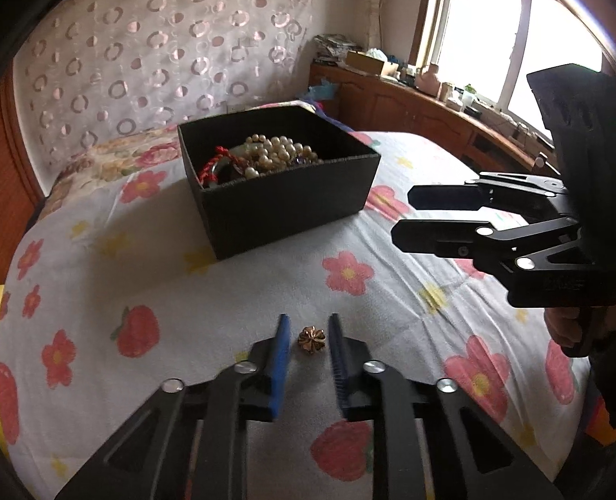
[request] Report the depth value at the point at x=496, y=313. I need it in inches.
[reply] 5.8 in.
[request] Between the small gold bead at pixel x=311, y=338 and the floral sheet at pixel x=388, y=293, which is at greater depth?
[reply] The floral sheet.
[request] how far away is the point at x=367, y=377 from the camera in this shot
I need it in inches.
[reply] 2.8 in.
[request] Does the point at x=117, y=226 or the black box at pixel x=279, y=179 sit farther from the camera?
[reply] The point at x=117, y=226.
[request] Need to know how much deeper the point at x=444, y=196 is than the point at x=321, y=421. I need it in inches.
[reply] 1.9 in.
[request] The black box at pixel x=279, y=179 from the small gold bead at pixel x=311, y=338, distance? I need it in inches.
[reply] 3.5 in.
